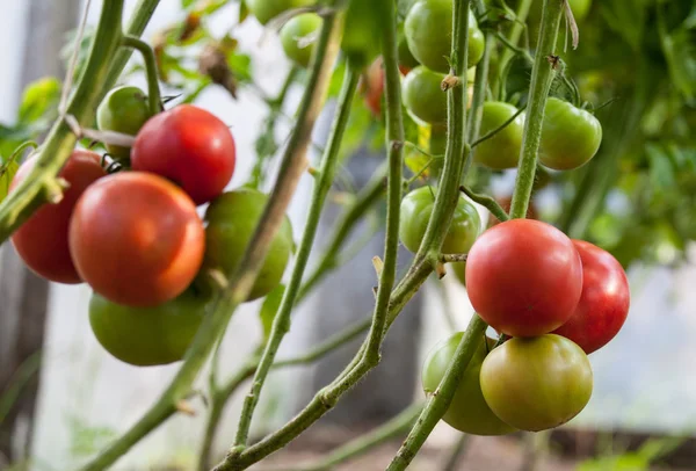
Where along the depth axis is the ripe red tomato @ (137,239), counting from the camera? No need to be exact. 510 millimeters
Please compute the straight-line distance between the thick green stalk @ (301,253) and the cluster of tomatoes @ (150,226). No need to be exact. 204 millimeters
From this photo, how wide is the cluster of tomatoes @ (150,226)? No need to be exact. 145 millimeters
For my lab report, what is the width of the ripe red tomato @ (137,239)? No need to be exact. 66 millimeters
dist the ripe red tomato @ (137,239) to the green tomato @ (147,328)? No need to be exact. 88 millimeters
